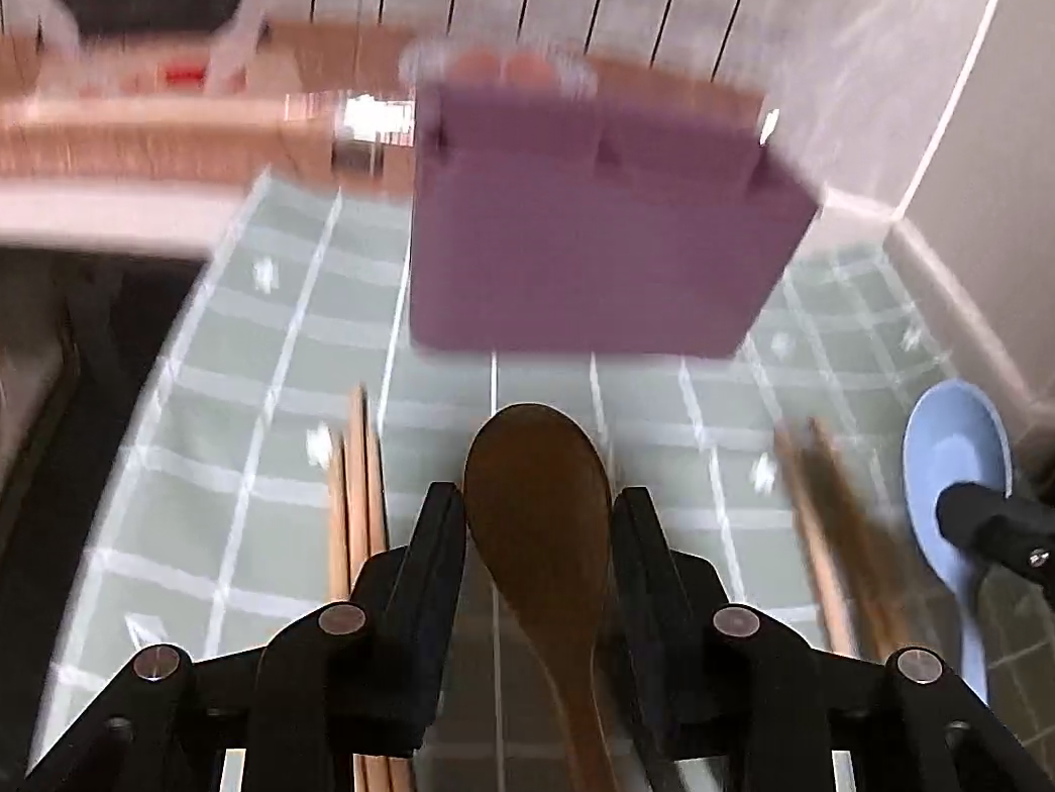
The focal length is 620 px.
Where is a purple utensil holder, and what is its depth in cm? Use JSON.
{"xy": [569, 223], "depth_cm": 25.3}
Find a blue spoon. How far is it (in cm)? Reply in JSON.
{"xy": [956, 438], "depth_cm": 16.1}
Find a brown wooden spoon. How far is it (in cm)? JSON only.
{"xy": [535, 479], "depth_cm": 14.0}
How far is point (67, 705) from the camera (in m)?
0.134
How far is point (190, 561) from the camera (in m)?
0.192
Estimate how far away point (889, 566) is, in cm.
25.2
